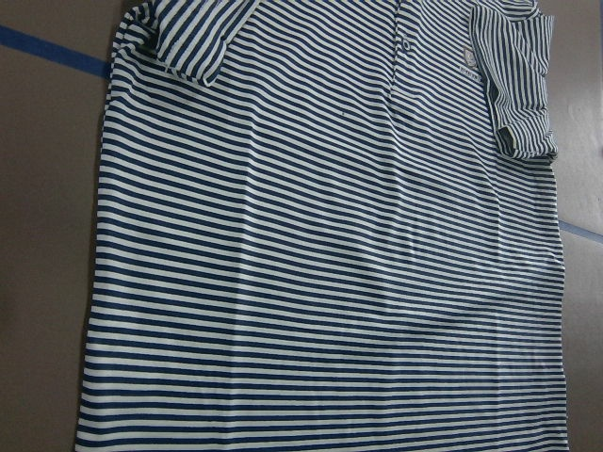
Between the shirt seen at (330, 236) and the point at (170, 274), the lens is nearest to the point at (170, 274).
